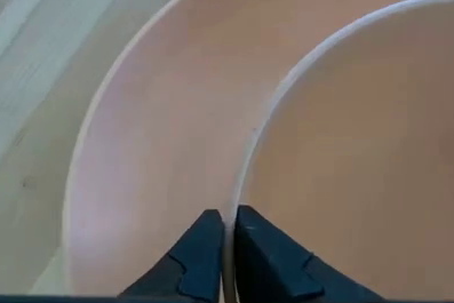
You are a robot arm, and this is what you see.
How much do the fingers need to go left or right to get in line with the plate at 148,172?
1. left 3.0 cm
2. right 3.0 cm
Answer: 1
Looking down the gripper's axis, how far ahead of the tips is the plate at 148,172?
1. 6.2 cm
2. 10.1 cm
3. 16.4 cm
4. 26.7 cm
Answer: 1
